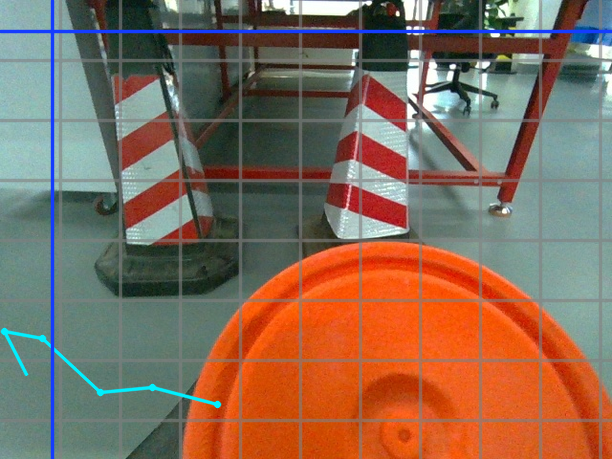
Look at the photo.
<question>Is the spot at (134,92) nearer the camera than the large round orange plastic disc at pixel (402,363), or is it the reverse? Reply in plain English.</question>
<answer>The large round orange plastic disc at pixel (402,363), I think.</answer>
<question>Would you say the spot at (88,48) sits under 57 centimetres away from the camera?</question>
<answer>No</answer>
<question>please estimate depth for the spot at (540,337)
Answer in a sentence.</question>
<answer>Its depth is about 7.5 centimetres.</answer>
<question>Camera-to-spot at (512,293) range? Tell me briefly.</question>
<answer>Roughly 7.6 centimetres from the viewpoint.</answer>
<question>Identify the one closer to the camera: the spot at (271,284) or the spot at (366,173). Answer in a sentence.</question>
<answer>The spot at (271,284) sits closer.</answer>
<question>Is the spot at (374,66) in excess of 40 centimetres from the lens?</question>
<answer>Yes</answer>
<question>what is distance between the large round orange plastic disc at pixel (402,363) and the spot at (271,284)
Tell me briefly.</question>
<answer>3.4 centimetres or so.</answer>
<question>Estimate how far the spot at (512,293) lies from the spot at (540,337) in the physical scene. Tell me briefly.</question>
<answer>Around 1.0 centimetres.</answer>
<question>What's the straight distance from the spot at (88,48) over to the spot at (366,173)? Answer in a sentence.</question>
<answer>The distance is about 85.8 centimetres.</answer>
